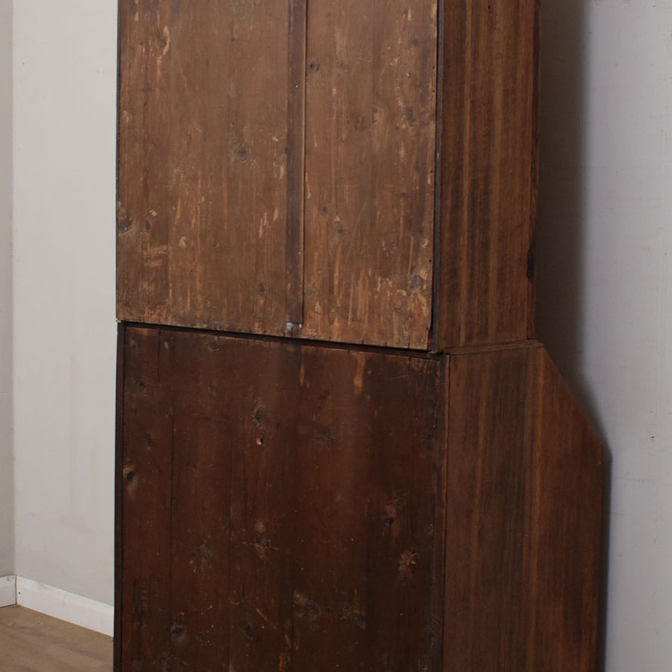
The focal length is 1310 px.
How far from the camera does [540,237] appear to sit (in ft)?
9.42

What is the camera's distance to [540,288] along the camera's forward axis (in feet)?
9.42

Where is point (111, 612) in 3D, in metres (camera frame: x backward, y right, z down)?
(-3.85, -0.66, 0.81)

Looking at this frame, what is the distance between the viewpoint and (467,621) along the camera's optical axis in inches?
95.6

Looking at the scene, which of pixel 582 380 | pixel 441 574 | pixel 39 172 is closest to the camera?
pixel 441 574

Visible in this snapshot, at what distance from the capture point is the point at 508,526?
2501mm

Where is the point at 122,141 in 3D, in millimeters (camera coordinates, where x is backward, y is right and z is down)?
(-2882, -470, -428)

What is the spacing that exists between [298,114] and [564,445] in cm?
84

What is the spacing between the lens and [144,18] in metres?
2.82

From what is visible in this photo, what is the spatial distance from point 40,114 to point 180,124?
144 cm

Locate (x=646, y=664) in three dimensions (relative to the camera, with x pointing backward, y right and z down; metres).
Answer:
(-2.72, 0.65, 0.69)

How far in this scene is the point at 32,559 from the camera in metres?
4.12

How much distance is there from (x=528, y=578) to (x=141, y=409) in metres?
0.93

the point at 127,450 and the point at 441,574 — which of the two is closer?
the point at 441,574

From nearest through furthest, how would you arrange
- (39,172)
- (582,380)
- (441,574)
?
(441,574)
(582,380)
(39,172)

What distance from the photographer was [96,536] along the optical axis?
3914 mm

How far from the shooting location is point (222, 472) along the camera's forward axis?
8.94 feet

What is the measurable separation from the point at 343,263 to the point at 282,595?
2.24 ft

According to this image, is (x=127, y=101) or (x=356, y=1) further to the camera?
(x=127, y=101)

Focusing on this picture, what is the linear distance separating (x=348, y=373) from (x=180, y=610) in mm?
716

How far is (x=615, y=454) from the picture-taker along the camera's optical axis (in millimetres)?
2760

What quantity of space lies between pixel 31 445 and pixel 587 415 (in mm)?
2032

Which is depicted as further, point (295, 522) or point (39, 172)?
point (39, 172)
